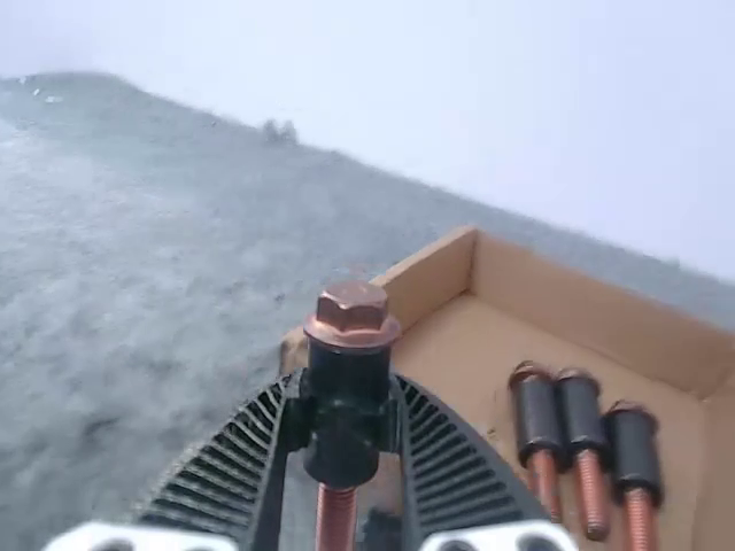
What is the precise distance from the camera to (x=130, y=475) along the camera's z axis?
0.578 feet

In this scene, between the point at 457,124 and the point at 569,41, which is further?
the point at 457,124

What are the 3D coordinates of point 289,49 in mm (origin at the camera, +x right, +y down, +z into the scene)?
(-85, -216, 495)

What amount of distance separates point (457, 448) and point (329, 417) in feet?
0.095

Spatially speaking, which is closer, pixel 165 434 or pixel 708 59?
pixel 165 434

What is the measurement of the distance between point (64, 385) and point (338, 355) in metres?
0.157

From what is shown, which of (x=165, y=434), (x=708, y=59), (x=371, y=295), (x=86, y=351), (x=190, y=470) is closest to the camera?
(x=190, y=470)

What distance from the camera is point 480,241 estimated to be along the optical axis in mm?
294

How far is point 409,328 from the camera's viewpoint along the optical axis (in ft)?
0.884

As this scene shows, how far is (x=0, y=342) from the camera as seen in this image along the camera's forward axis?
0.221 meters

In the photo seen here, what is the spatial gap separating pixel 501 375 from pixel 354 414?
0.155m

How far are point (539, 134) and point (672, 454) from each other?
0.267 meters

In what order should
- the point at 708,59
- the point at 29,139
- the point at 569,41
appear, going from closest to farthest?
the point at 708,59 → the point at 569,41 → the point at 29,139

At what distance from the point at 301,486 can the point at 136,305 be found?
13.5 cm

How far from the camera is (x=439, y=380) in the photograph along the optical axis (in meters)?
0.238

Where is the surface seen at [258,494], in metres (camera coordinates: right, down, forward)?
(-0.019, 0.035, 0.083)

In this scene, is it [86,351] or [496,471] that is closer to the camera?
[496,471]

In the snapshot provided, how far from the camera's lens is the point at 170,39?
22.23 inches

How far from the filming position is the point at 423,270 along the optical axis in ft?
0.842

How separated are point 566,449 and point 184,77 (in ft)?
1.821

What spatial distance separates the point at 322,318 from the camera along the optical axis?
10.9 centimetres

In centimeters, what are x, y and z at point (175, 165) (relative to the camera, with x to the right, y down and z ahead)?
(-16.8, -9.1, 42.8)

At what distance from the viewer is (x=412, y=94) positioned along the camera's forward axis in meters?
0.451
